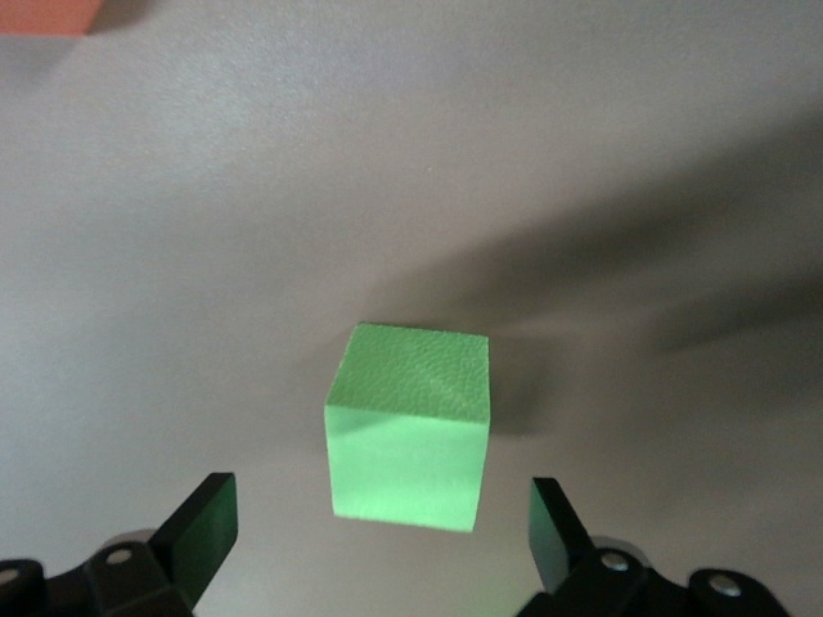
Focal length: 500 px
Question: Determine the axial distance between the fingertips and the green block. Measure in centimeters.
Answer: 2.1

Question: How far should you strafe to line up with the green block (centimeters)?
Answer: 0.8 right

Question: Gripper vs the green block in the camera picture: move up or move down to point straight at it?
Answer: up

